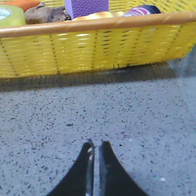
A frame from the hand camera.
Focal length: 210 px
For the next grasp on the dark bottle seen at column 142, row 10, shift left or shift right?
Right, that's it.
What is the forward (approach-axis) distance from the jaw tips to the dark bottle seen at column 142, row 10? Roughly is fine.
Around 19 centimetres forward.
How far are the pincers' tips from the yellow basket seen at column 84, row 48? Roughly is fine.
About 13 centimetres from the yellow basket seen at column 84, row 48.
